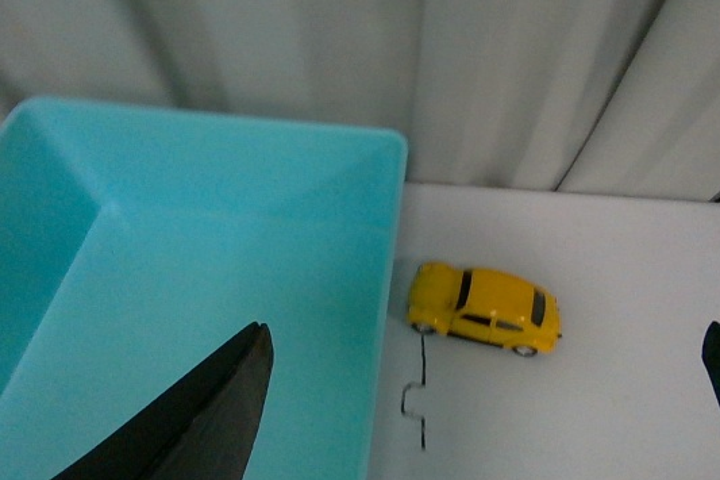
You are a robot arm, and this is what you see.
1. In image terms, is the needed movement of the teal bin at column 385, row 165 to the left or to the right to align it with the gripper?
Right.
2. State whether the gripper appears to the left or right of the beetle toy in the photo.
Left.
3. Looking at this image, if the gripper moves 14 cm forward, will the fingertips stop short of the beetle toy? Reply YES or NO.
YES.
